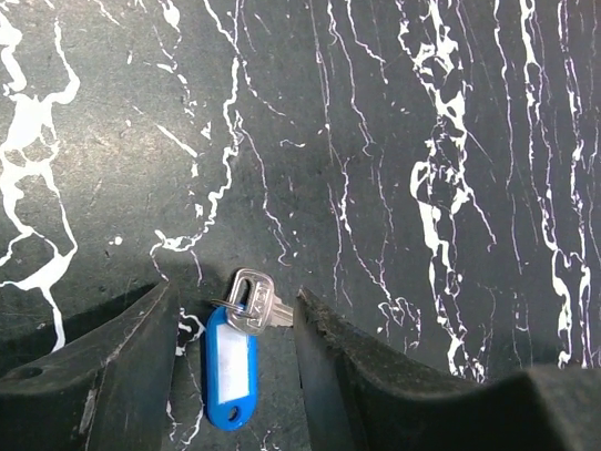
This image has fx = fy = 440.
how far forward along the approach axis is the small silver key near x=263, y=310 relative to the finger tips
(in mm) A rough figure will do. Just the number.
6

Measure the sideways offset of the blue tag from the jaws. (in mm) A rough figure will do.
left: 1

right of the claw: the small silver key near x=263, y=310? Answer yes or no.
yes

